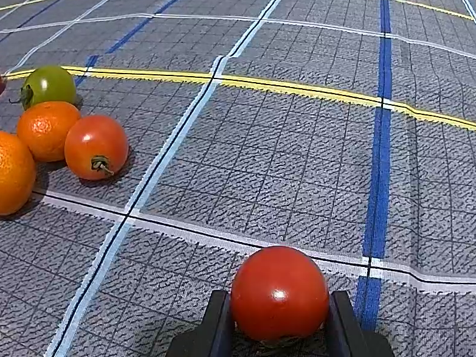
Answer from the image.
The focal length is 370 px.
1. In a depth map coloured red for near and blue for far, would the green tomato at <48, 81> be bluer than the red tomato at <278, 293>?
a) yes
b) no
a)
2. Approaching the red tomato at <278, 293> to sweep it over to the green tomato at <48, 81>: come at it from the right or left, in camera terms?
a) right
b) left
a)
3. If the camera pans left, will the green tomato at <48, 81> drift toward the middle of the frame?
a) no
b) yes
b)
4. Flicking between left and right images of a stereo camera here, which would appear to jump more: the green tomato at <48, 81> or the red tomato at <278, 293>?
a) the green tomato
b) the red tomato
b)
